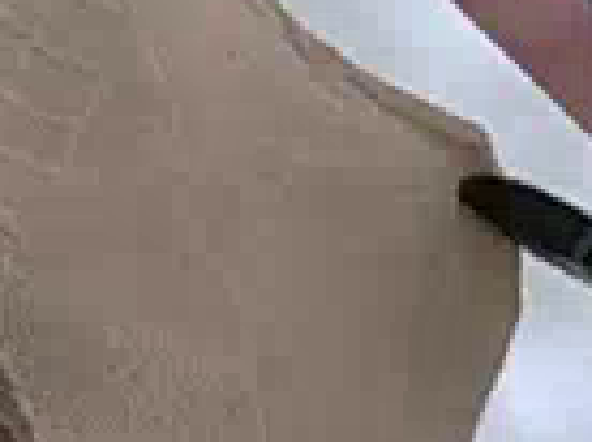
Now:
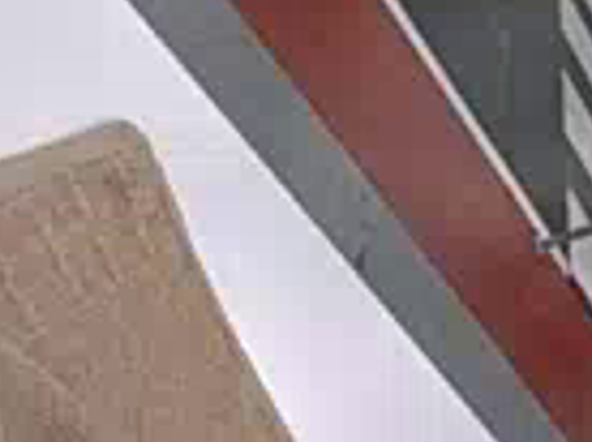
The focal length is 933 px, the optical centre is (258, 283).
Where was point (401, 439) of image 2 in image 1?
[358, 4]
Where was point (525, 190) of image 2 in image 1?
out of view
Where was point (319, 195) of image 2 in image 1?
out of view
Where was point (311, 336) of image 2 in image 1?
out of view
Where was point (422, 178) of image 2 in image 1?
out of view
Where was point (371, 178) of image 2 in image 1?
out of view
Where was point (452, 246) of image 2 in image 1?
out of view
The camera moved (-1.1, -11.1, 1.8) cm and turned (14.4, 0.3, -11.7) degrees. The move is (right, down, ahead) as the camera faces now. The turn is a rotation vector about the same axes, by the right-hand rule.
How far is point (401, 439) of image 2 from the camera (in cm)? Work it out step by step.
Same point in image 1: (358, 4)
Lens distortion: small
Without the rotation = (358, 4) rotated by (-14.4, -0.3, 11.7) degrees = (378, 269)
Disparity in y = 269 - 439 = -170 px
Pixels from centre = 269 - 283 = -14 px
Depth = (focal length × move down - pixels from centre × move ahead) / disparity = (933 × (-11.1) - (-14) × 1.8) / (-170) = (-10356.3 - (-25.2)) / (-170) = -10331.1 / (-170) = 60.8 cm
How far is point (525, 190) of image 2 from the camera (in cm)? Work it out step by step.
Same point in image 1: out of view, so can't triangulate
Depth by eye ≈ 374.0 cm
